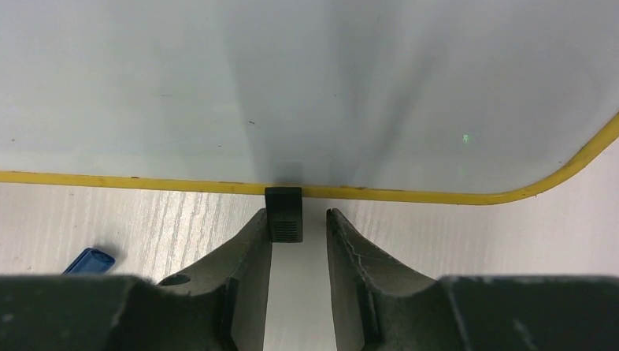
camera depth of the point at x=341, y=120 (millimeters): 133
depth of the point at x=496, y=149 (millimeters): 143
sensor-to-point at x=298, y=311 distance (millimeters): 151
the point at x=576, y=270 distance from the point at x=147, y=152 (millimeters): 199
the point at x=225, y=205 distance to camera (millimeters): 151
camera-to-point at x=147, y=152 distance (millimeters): 146
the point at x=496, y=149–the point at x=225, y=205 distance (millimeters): 118
